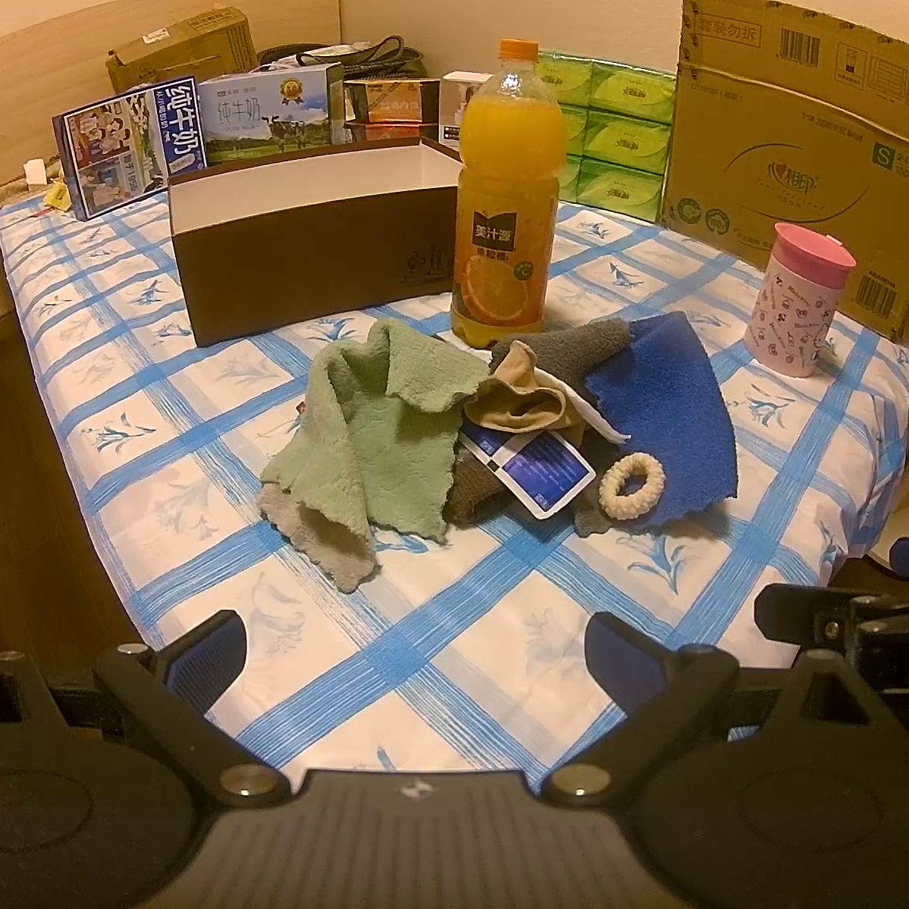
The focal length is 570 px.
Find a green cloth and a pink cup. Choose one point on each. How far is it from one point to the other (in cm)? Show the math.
Green cloth: pixel (378, 474), depth ≈ 36.9 cm
Pink cup: pixel (808, 268), depth ≈ 40.7 cm
Difference in the image plane ≈ 43.5 cm
Depth difference = 40.7 - 36.9 = 3.8 cm
Total distance = sqrt(difference in the image plane^2 + depth difference^2) = sqrt(43.5^2 + 3.8^2) = 43.7 cm
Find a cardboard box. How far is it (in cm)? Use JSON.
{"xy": [808, 117], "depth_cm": 47.3}
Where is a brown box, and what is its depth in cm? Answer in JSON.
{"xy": [205, 45], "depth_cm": 120.3}
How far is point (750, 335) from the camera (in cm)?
50.6
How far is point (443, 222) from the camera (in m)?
0.513
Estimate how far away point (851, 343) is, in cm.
53.3
